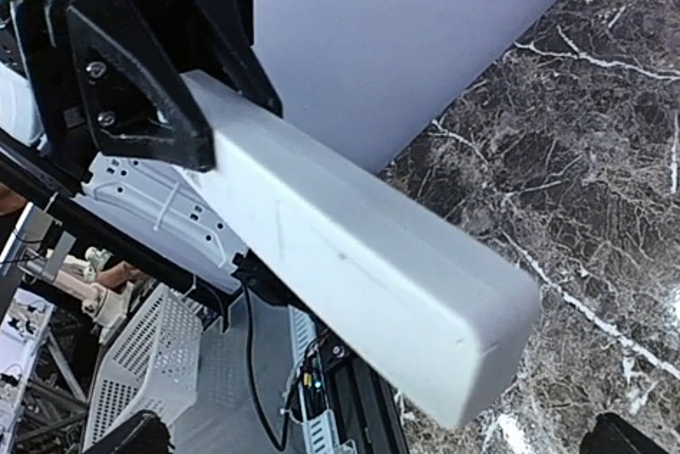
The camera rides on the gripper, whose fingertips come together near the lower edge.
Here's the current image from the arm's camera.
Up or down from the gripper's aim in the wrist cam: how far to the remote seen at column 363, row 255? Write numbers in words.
Up four centimetres
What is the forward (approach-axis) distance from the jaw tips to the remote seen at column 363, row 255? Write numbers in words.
Two centimetres
